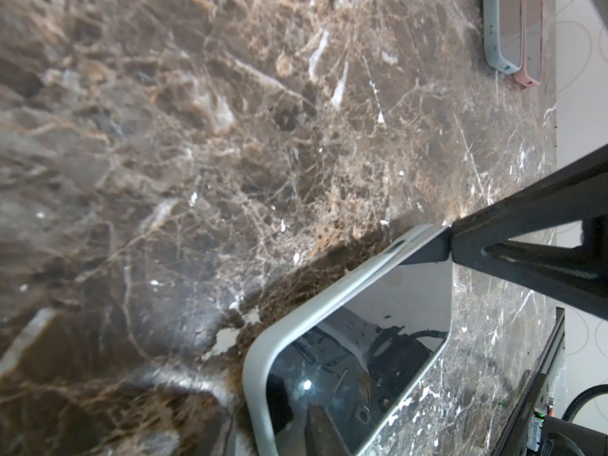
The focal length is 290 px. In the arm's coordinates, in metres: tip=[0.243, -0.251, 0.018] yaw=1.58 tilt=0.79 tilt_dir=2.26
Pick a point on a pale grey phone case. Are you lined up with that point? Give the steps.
Pale grey phone case: pixel (307, 315)
Spot straight below the gripper: (263, 425)
Error right in the picture ≈ 0.019 m
Error up in the picture ≈ 0.032 m
Picture right, in the arm's axes = (cos(yaw), sin(yaw)) = (cos(1.58), sin(1.58)) = (-0.009, 1.000)
Picture up, in the arm's axes = (-sin(yaw), cos(yaw)) = (-1.000, -0.009)
Move = error right × picture right + error up × picture up = 0.019 × (-0.009, 1.000) + 0.032 × (-1.000, -0.009) = (-0.032, 0.019) m
New position = tip + move = (0.243, -0.251) + (-0.032, 0.019) = (0.211, -0.232) m
Distance to move = √((-0.032)² + 0.019²) = 0.037 m
Lined up (within 0.02 m)? 0.037 ≥ 0.02, so no
